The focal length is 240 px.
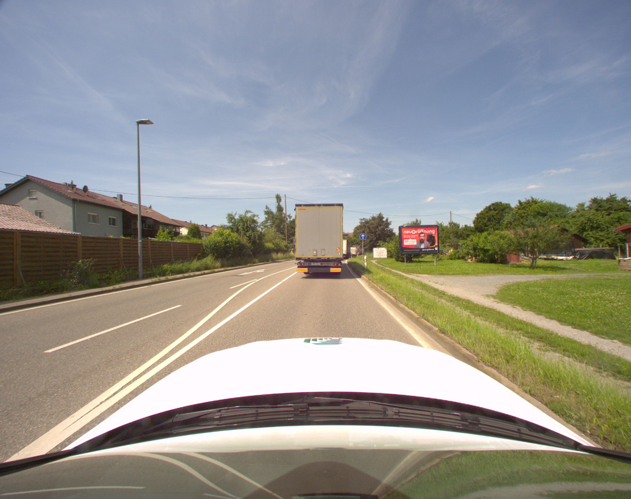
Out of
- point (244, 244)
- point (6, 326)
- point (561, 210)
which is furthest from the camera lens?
point (561, 210)

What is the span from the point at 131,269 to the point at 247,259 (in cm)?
1385

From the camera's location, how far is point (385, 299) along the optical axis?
7.11 metres

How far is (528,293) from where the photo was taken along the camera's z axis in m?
8.71

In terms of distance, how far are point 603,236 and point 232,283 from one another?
49.1 metres

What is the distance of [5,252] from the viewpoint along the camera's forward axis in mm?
7310

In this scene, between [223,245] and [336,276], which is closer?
[336,276]

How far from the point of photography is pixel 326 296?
25.7 ft

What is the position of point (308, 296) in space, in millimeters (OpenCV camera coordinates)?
(-390, 1569, 7758)

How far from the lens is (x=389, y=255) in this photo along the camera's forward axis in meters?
40.5

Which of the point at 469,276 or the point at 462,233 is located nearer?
the point at 469,276

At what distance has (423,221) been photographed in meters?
55.6

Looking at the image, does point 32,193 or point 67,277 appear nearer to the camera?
point 67,277

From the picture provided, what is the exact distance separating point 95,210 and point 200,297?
32.7 m

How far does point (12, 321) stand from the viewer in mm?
5280

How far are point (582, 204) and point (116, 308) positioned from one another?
75.4 metres

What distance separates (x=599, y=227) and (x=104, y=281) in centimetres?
5571

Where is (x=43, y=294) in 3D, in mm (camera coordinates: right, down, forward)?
(-9262, 1529, 7918)

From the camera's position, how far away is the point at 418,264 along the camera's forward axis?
25232 millimetres

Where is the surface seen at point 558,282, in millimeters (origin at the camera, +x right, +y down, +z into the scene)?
(11434, 1603, 11305)

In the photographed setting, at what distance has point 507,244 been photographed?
21.1 metres

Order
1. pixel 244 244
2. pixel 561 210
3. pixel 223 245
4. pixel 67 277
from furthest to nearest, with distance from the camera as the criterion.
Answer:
pixel 561 210 > pixel 244 244 > pixel 223 245 > pixel 67 277

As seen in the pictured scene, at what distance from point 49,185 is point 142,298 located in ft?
107
